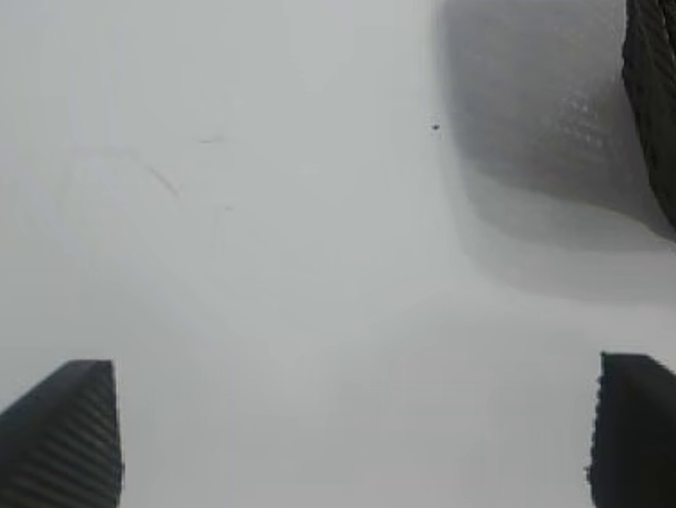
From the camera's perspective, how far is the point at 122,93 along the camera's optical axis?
0.471m

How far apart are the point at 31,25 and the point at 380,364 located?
26.9cm

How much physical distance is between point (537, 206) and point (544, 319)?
0.063 m

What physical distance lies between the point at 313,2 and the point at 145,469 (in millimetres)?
283

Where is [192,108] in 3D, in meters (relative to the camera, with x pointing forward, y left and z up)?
(0.468, 0.074, 0.074)

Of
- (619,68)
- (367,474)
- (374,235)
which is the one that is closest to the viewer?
(367,474)

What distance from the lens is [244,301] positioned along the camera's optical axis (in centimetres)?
40.5

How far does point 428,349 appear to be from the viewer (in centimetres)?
39.6

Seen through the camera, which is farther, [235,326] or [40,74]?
[40,74]

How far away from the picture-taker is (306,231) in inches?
16.83

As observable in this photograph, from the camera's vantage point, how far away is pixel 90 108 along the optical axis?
0.464 meters

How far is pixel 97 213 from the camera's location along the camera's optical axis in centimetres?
42.7

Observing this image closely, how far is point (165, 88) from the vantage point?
47.5cm

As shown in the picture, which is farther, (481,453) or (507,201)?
(507,201)

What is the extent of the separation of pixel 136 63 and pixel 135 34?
22mm

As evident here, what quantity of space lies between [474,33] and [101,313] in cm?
25.9

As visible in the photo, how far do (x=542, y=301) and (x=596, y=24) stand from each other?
0.647 feet

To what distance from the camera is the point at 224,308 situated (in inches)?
15.83

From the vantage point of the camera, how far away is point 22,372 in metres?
0.380

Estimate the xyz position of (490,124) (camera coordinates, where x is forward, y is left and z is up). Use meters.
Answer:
(0.473, -0.079, 0.067)

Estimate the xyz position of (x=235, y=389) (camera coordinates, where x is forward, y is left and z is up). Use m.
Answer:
(0.381, 0.042, -0.055)

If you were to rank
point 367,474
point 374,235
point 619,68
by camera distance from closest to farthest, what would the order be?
point 367,474 → point 374,235 → point 619,68

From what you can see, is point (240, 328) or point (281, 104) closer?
point (240, 328)
